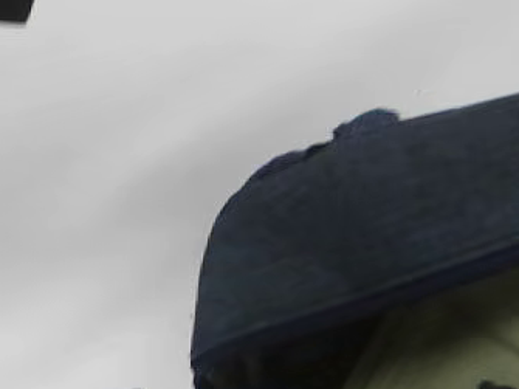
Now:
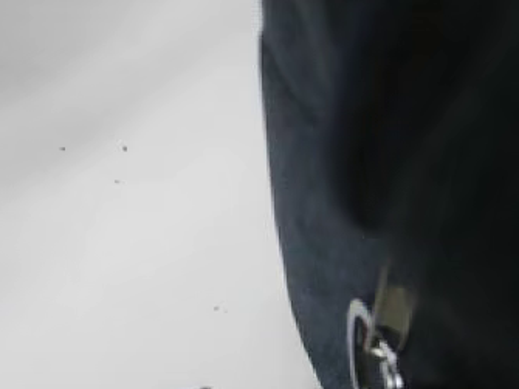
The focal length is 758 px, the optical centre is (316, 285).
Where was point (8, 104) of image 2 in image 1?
[150, 275]
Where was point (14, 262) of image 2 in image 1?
[141, 373]
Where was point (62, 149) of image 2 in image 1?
[174, 308]
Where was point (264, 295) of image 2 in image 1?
out of view
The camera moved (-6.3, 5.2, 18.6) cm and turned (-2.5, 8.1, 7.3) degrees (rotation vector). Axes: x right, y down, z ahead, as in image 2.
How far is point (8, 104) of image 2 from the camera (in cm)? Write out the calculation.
In image 1: (150, 275)
Lens distortion: small
Without the rotation = (150, 275) rotated by (2.5, -8.1, -7.3) degrees = (31, 270)
Parallax in y = 270 - 104 = 166 px
Pixels from centre = 270 - 285 = -15 px
Depth = (focal length * move down - pixels from centre * move ahead) / parallax = (758 * 5.2 - (-15) * 18.6) / 166 = (3941.6 - (-279)) / 166 = 4220.6 / 166 = 25.4 cm
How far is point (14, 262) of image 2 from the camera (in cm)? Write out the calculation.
In image 1: (141, 373)
Lens distortion: small
Without the rotation = (141, 373) rotated by (2.5, -8.1, -7.3) degrees = (36, 372)
Parallax in y = 372 - 262 = 110 px
Pixels from centre = 372 - 285 = 87 px
Depth = (focal length * move down - pixels from centre * move ahead) / parallax = (758 * 5.2 - 87 * 18.6) / 110 = (3941.6 - 1618.2) / 110 = 2323.4 / 110 = 21.1 cm
